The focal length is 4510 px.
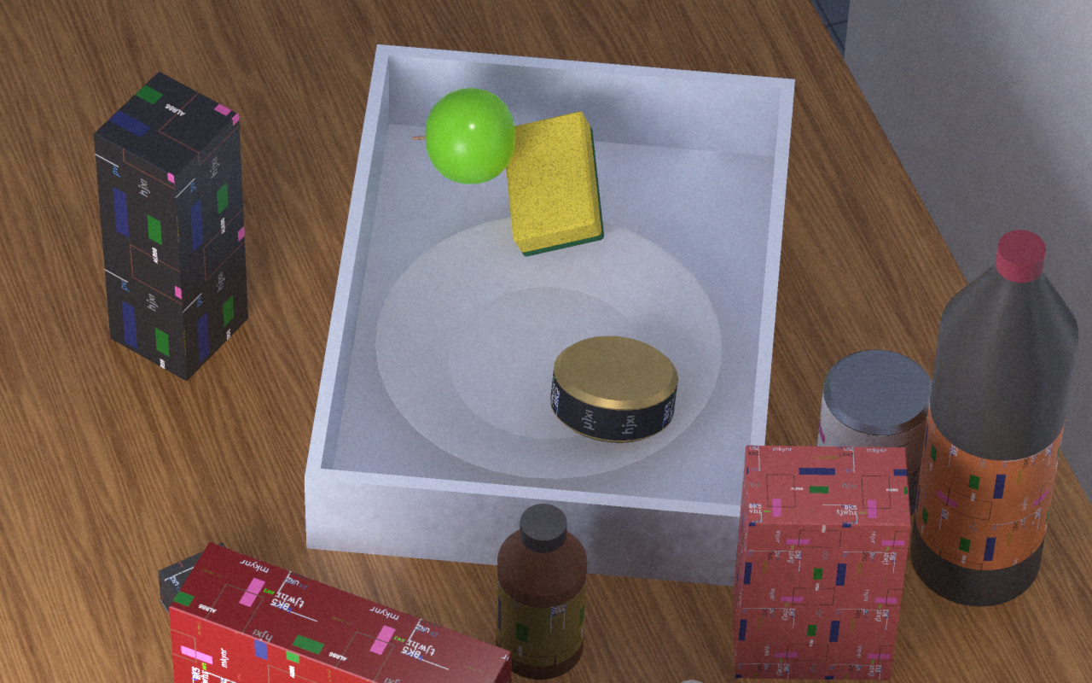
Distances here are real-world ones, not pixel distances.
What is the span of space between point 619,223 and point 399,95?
0.613 ft

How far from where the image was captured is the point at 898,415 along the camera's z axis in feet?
9.745

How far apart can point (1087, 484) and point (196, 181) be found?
86.7cm

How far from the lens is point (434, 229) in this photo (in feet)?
10.536

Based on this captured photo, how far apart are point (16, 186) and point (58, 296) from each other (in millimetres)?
110

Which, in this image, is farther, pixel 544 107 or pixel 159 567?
pixel 544 107

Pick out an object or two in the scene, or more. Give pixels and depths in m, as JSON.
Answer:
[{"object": "bottle", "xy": [542, 595], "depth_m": 2.891}, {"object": "sponge", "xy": [554, 185], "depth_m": 3.164}]

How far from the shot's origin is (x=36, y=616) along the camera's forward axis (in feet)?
9.795

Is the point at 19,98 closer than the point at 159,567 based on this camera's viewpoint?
No

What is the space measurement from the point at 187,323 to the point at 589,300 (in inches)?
11.42

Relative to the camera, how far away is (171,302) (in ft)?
10.047

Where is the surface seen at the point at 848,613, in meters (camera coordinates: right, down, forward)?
(0.195, 0.175, 2.910)

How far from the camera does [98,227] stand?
321.0cm

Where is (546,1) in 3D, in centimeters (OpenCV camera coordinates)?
(0.0, -25.4, 336.5)

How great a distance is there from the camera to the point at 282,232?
3210mm

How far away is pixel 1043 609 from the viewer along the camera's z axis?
300.7 centimetres

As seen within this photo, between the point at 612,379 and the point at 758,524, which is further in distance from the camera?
the point at 612,379

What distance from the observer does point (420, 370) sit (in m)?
3.111
